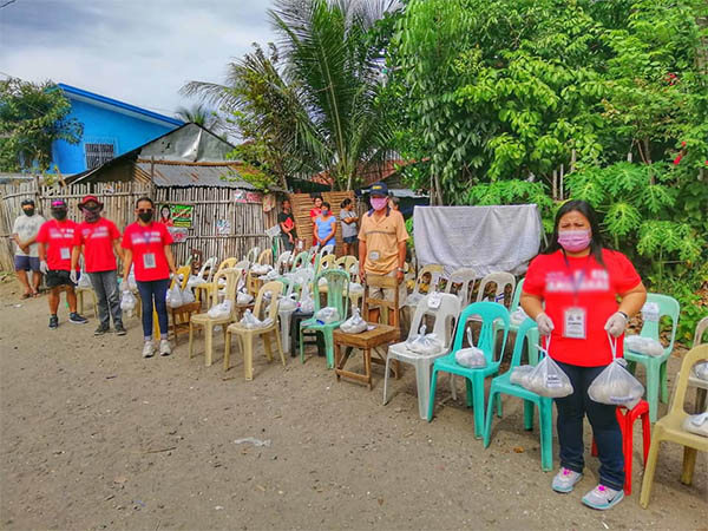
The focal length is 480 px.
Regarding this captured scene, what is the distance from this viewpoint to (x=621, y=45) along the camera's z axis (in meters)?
6.47

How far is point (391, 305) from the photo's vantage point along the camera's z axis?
16.8 ft

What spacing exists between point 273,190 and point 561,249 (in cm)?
971

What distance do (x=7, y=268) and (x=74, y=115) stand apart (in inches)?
291

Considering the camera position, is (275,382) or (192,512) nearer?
(192,512)

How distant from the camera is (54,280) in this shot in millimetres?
7160

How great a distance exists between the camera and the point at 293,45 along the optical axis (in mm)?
11164

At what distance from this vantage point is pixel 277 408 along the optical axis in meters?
4.42

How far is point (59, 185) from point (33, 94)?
7.47 m

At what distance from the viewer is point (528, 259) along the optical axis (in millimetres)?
6828

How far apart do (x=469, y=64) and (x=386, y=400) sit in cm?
529

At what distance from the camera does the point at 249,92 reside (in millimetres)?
11422

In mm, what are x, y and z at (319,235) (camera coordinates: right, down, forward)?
(-708, -612, 9812)

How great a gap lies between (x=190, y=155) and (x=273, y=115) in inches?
122

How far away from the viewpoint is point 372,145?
1202cm

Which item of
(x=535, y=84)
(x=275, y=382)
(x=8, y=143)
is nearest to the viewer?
(x=275, y=382)

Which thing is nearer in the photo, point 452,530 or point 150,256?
point 452,530

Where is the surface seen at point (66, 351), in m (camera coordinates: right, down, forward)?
(-3.74, 1.11, 6.27)

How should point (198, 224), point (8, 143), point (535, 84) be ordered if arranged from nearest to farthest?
point (535, 84)
point (198, 224)
point (8, 143)

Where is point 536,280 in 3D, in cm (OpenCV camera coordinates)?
(108, 9, 286)

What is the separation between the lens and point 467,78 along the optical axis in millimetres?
7242

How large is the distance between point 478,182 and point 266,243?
230 inches

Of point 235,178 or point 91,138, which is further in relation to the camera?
point 91,138
